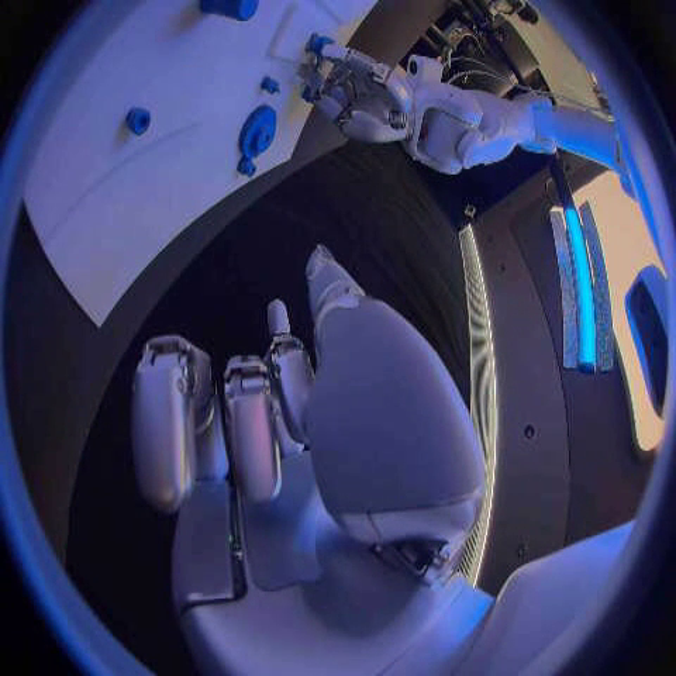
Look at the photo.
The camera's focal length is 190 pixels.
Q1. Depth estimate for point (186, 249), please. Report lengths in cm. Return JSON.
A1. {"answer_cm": 22.0}

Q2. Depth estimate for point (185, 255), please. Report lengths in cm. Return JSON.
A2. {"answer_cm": 22.2}

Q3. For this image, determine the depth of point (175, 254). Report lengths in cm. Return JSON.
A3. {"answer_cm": 19.8}

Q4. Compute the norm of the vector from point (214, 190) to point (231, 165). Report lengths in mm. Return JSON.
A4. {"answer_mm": 34}

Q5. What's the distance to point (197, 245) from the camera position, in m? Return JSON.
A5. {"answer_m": 0.243}

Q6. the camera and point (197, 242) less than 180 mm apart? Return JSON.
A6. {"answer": false}

